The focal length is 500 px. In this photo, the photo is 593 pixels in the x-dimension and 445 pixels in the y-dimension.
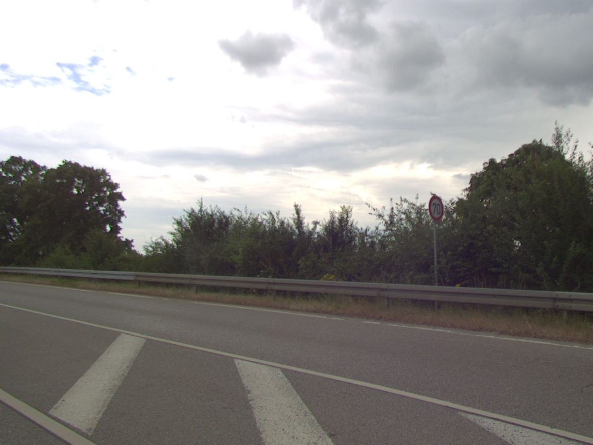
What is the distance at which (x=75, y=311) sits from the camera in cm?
1355

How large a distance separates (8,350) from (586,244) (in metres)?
10.3

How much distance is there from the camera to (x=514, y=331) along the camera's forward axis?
8.32 meters

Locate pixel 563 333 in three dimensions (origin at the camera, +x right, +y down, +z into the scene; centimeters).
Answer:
(445, 179, 788)

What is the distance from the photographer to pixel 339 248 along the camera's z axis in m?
16.4

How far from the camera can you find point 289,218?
57.5ft

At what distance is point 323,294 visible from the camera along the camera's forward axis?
42.2 feet

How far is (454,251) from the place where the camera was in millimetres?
11804

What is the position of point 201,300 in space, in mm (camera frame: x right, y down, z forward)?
(-2869, 2328, 15524)

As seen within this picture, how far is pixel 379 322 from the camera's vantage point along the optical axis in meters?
10.2

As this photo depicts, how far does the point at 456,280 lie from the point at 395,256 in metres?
2.18

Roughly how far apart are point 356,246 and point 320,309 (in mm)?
4484

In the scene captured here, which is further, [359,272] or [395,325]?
[359,272]

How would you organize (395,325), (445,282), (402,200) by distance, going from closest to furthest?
(395,325)
(445,282)
(402,200)

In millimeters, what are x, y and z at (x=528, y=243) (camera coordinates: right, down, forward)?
(4925, 431, 10157)

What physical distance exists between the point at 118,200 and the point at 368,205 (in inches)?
1297

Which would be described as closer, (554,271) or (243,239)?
(554,271)

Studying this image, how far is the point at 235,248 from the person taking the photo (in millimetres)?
17833

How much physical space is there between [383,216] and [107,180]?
104 ft

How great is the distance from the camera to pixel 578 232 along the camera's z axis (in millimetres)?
10065

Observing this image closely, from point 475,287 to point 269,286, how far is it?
5.76 meters

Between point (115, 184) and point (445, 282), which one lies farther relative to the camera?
point (115, 184)

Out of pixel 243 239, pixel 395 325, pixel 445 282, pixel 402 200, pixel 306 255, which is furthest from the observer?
pixel 243 239
